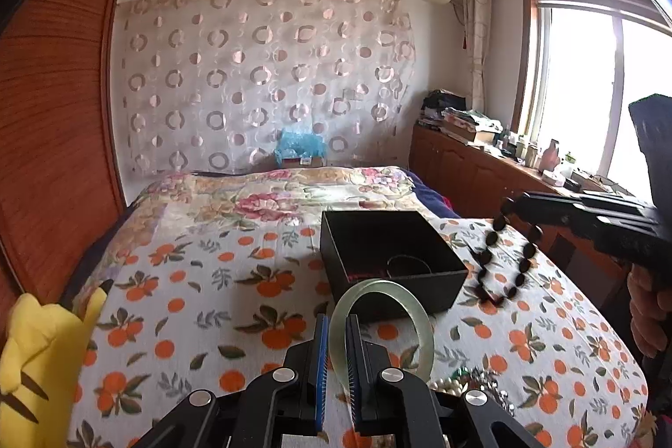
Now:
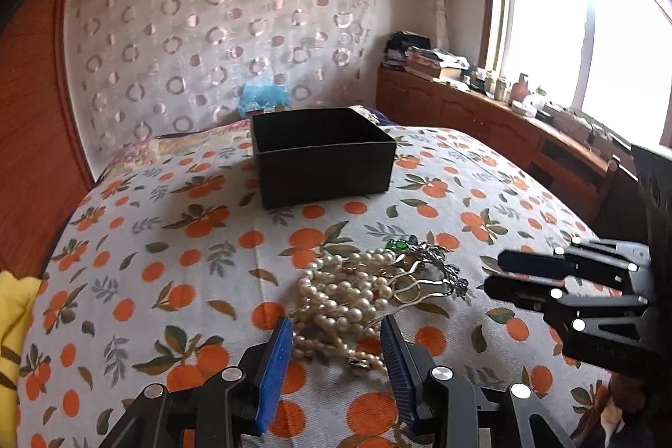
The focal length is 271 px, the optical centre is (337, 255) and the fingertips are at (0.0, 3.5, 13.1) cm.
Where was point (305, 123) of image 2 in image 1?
[376, 227]
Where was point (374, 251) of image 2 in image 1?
[444, 381]
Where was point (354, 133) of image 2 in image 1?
[421, 242]
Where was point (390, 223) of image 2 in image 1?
[453, 347]
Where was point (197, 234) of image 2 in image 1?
[275, 345]
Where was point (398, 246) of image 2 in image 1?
[462, 375]
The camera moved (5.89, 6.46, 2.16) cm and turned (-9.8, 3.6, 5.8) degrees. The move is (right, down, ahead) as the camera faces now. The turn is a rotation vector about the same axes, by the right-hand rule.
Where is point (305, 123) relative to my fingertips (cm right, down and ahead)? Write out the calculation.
Same point in image 1: (376, 227)
Lens distortion: too large to triangulate
Depth by eye ≈ 30.5 cm
Right of the camera ≈ -3.9 cm
Down from the camera ≈ -16.3 cm
From the fingertips = (right, down, depth) - fingertips = (-3.9, -16.3, 30.5) - (0.0, 3.5, 13.1) = (-3.9, -19.8, 17.4) cm
Would the fingertips close on that exact spot? no
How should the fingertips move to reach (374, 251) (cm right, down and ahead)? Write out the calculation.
Same point in image 1: (444, 381)
Lens distortion: too large to triangulate
Depth by eye ≈ 18.1 cm
Right of the camera = (x - centre x) × depth / focal length = (374 - 337) × 18.1 / 271 = 2.5 cm
Down from the camera = (y - centre y) × depth / focal length = (251 - 255) × 18.1 / 271 = -0.3 cm
From the fingertips = (right, down, depth) - fingertips = (2.5, -0.3, 18.1) - (0.0, 3.5, 13.1) = (2.5, -3.8, 5.0) cm
Would the fingertips close on that exact spot? no
